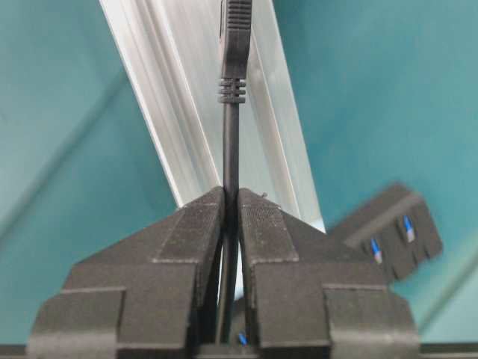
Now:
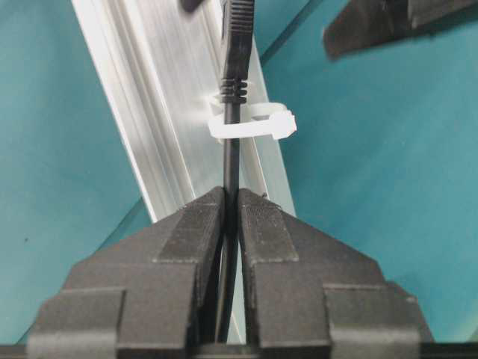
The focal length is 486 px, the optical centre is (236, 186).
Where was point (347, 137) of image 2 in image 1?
[351, 16]
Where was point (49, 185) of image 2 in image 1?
[27, 57]
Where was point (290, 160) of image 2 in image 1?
[288, 41]
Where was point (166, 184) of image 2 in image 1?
[149, 50]
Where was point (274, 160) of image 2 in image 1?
[268, 28]
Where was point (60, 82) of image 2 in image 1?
out of view
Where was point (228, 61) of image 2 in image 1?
moved
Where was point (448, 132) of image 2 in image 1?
[463, 16]
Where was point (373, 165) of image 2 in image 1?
[380, 51]
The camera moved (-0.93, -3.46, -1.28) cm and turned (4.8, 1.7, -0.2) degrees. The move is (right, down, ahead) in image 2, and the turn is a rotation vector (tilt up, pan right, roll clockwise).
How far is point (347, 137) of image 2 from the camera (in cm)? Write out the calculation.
In image 1: (351, 16)
Lens distortion: small
With the camera's turn undone = (351, 16) rotated by (-4.8, -1.7, 0.2) degrees = (334, 62)
Shift in y = 62 − 137 = -75 px
Pixels from centre = 62 − 186 = -124 px
Depth = (focal length × move down − pixels from centre × move ahead) ÷ shift = (486 × (-3.46) − (-124) × (-1.28)) ÷ (-75) = (-1681.56 − 158.72) ÷ (-75) = -1840.28 ÷ (-75) = 24.5 cm
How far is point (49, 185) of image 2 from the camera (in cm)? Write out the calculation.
In image 1: (27, 57)
Lens distortion: small
With the camera's turn undone = (27, 57) rotated by (-4.8, -1.7, 0.2) degrees = (14, 98)
Shift in y = 98 − 185 = -87 px
Pixels from centre = 98 − 186 = -88 px
Depth = (focal length × move down − pixels from centre × move ahead) ÷ shift = (486 × (-3.46) − (-88) × (-1.28)) ÷ (-87) = (-1681.56 − 112.64) ÷ (-87) = -1794.2 ÷ (-87) = 20.6 cm
